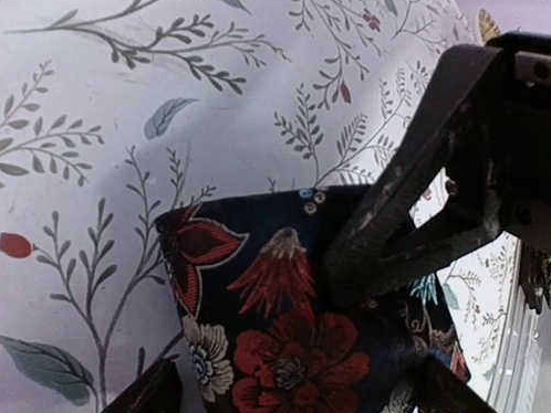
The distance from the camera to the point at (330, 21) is 0.19 meters.
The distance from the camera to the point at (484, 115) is 0.09 meters.
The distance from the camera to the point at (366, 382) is 0.08 meters.
